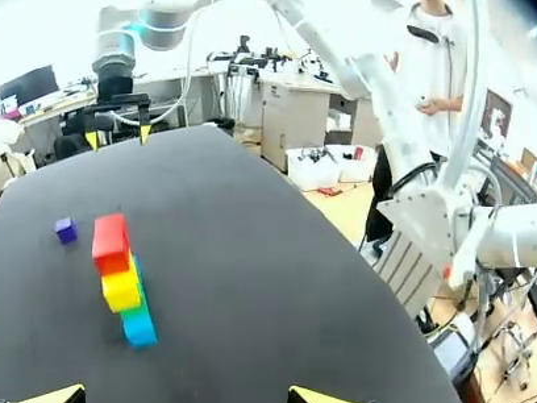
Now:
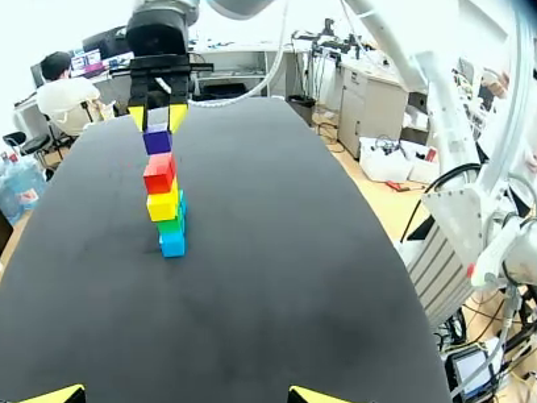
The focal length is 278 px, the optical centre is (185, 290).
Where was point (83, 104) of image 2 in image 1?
[3, 156]
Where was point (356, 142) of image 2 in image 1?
[281, 156]
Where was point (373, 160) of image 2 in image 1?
[302, 170]
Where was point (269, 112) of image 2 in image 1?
[204, 142]
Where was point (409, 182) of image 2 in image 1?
[341, 184]
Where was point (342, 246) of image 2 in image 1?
[329, 289]
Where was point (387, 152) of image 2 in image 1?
[315, 159]
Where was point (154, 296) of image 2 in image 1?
[134, 401]
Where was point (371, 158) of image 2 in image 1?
[300, 169]
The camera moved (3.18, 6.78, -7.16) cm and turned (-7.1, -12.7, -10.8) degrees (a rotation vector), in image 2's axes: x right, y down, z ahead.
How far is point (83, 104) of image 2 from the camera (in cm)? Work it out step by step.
Match in image 1: (3, 156)
Lens distortion: too large to triangulate
Estimated depth ~ 166.6 cm
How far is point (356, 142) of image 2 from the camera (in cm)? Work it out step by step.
Match in image 1: (281, 156)
Lens distortion: too large to triangulate
Estimated depth ~ 160.8 cm
